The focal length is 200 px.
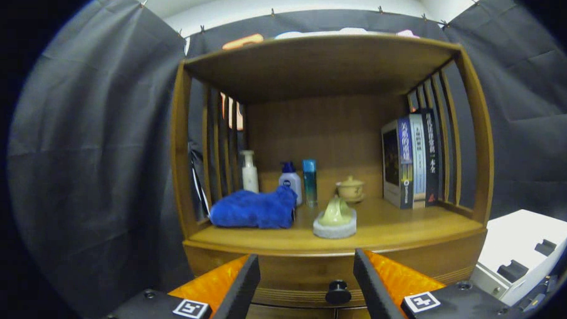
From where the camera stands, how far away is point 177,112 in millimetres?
334

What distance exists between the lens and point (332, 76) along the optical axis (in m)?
0.445

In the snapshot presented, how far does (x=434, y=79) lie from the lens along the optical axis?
1.153 ft

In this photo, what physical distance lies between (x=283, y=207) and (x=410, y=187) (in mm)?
294

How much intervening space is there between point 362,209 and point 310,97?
0.408m

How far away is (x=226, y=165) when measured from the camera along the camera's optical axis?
51.6cm

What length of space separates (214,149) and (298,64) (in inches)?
11.42

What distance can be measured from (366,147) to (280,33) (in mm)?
1015

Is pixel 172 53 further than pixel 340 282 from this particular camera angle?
Yes

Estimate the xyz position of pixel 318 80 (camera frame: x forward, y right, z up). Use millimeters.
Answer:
(469, 83, 229)

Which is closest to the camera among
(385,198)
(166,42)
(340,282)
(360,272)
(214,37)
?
(360,272)

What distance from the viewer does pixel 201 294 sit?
0.079 metres

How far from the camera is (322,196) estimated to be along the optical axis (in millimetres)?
613

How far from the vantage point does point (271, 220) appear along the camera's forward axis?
365mm

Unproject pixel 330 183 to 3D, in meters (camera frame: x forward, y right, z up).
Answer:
(0.608, 0.143, -0.083)

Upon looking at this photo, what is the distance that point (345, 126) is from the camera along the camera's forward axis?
597 millimetres

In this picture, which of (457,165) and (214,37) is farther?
(214,37)

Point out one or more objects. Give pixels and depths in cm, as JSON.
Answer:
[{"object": "open cabinet", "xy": [329, 146], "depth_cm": 61.0}, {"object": "saucer", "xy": [354, 201], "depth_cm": 52.2}, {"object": "dark round knob", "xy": [337, 292], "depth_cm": 22.2}]
